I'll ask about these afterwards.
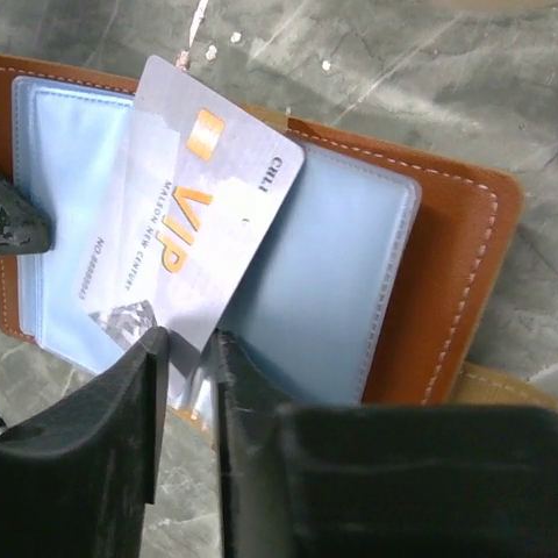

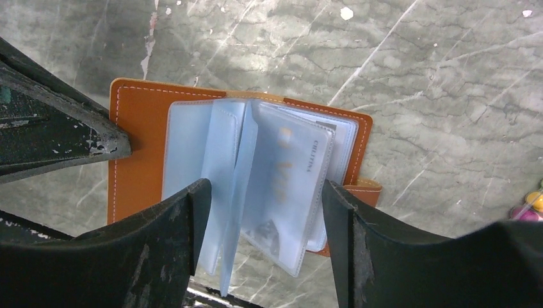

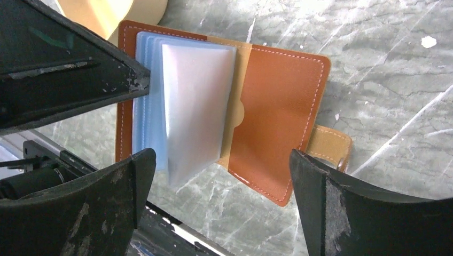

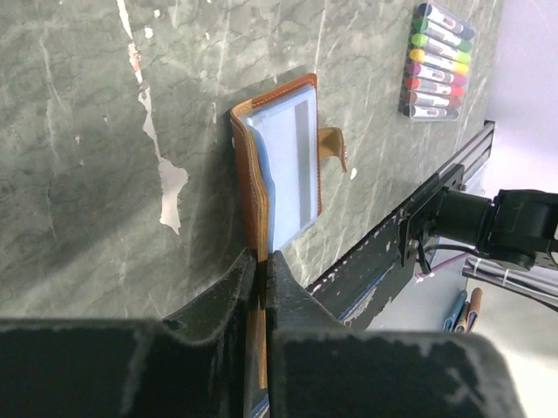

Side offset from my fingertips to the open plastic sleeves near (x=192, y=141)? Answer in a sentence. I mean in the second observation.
That's 1.5 inches to the left.
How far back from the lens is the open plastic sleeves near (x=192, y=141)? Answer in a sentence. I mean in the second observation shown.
The open plastic sleeves near (x=192, y=141) sits about 5.8 inches away.
